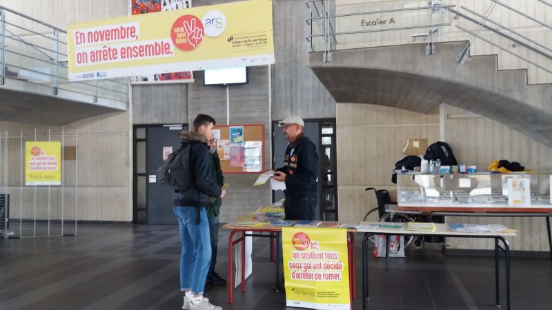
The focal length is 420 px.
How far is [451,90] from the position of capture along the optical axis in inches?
217

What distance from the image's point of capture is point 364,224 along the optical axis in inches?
167

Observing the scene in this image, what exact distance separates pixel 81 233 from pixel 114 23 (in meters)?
5.05

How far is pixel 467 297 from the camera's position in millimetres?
4426

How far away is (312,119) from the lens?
28.6 feet

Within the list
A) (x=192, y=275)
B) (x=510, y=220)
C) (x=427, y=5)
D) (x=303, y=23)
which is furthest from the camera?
(x=303, y=23)

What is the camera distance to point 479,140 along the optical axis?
6363 millimetres

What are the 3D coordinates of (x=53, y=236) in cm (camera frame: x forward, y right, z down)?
(834, -444, 163)

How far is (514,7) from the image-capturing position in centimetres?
602

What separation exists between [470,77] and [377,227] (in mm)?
2337

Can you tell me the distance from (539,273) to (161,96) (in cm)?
786

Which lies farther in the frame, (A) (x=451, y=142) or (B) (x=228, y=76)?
(B) (x=228, y=76)

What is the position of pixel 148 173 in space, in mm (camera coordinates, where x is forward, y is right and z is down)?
(9641, -2952, 422)

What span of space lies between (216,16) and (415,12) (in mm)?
2487

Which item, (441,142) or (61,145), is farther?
(61,145)

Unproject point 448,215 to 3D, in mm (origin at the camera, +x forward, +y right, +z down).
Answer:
(5684, 2340, 821)

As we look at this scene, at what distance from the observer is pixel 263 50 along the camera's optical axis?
4.86m

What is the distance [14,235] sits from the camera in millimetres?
8234

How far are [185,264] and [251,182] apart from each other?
5.01m

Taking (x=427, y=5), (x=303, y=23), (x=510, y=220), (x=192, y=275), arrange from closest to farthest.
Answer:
(x=192, y=275), (x=427, y=5), (x=510, y=220), (x=303, y=23)

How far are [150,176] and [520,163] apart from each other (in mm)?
7386

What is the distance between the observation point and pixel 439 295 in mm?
4461

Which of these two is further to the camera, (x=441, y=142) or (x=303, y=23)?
(x=303, y=23)
